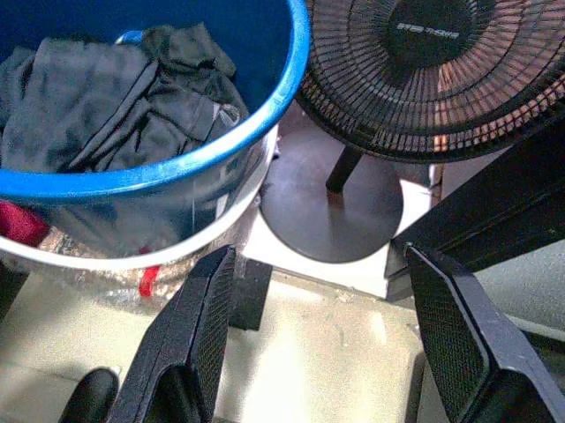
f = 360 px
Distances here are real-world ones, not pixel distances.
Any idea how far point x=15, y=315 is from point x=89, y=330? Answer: 13.0 cm
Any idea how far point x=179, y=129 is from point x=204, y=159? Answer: 18.1 cm
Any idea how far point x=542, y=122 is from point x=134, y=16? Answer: 46.2 cm
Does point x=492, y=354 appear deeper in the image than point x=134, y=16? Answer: No
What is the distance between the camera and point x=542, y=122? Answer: 38.7 cm
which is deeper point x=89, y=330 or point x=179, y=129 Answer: Point x=89, y=330
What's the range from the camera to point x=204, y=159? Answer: 20.0 cm
